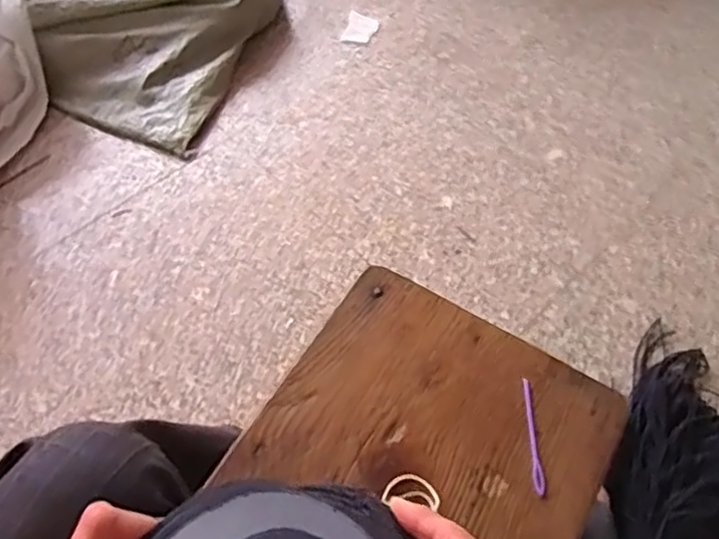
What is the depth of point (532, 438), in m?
0.471
